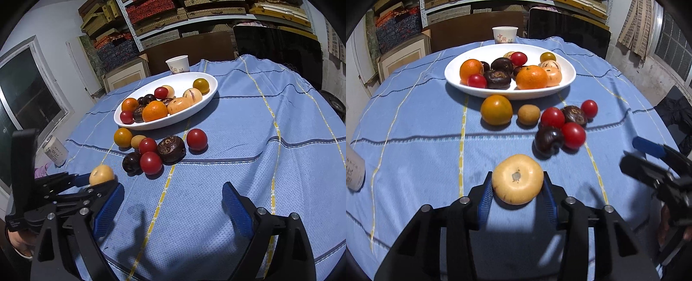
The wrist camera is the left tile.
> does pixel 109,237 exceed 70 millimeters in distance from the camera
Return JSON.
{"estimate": true}
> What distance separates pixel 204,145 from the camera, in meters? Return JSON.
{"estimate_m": 0.175}
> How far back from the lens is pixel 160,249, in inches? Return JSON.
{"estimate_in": 4.4}
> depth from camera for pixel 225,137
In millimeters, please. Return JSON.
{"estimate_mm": 188}
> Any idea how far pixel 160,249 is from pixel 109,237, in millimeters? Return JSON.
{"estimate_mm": 75}
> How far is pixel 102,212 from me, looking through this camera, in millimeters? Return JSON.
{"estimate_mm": 69}
